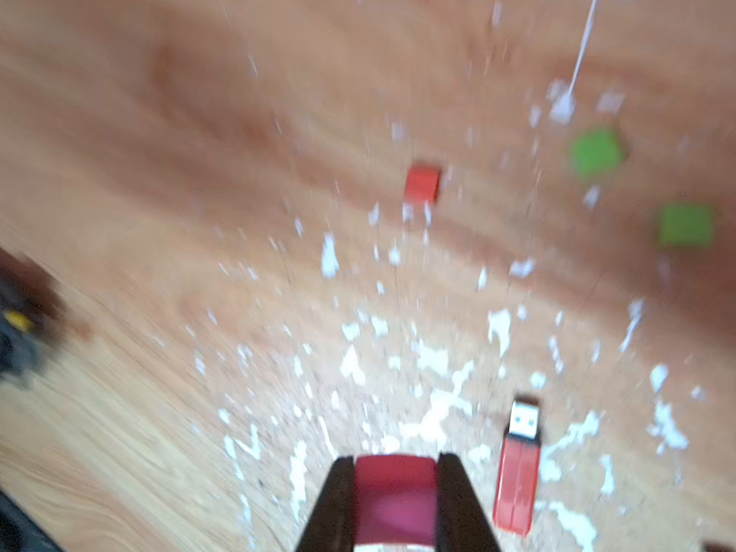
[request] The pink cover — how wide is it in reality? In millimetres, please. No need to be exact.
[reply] 16mm
